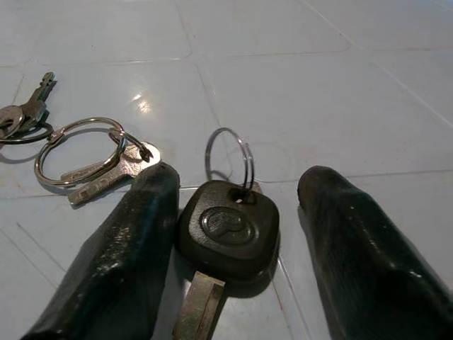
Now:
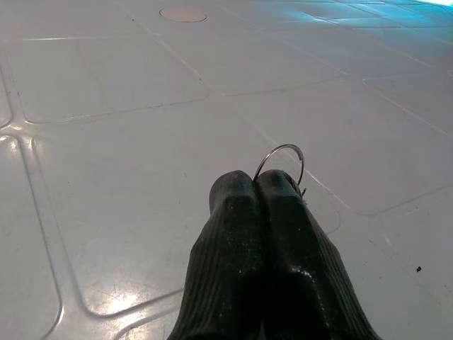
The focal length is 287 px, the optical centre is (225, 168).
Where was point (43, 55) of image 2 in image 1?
[212, 11]
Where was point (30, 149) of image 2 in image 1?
[203, 72]
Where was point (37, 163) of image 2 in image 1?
[208, 82]
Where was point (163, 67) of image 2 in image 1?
[308, 23]
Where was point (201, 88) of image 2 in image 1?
[341, 42]
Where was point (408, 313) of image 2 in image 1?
out of view
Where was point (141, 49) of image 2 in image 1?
[290, 7]
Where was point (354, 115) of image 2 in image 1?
out of view
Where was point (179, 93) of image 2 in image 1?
[320, 44]
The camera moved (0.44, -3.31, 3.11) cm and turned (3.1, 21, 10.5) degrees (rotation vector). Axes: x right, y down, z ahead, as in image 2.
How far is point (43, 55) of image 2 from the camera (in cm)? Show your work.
In image 1: (212, 11)
Lens distortion: small
Without the rotation = (212, 11) rotated by (-3.1, -21, -10.5) degrees = (72, 31)
Disparity in x = 72 − 43 = 29 px
Pixels from centre = 72 − 225 = -153 px
Depth = (focal length × move right − pixels from centre × move ahead) ÷ disparity = (287 × 0.44 − (-153) × 3.11) ÷ 29 = (126.28 − (-475.83)) ÷ 29 = 602.11 ÷ 29 = 20.8 cm
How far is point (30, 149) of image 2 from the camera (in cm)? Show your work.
In image 1: (203, 72)
Lens distortion: small
Without the rotation = (203, 72) rotated by (-3.1, -21, -10.5) degrees = (72, 96)
Disparity in y = 96 − 149 = -53 px
Pixels from centre = 96 − 168 = -72 px
Depth = (focal length × move down − pixels from centre × move ahead) ÷ disparity = (287 × (-3.31) − (-72) × 3.11) ÷ (-53) = (-949.97 − (-223.92)) ÷ (-53) = -726.05 ÷ (-53) = 13.7 cm
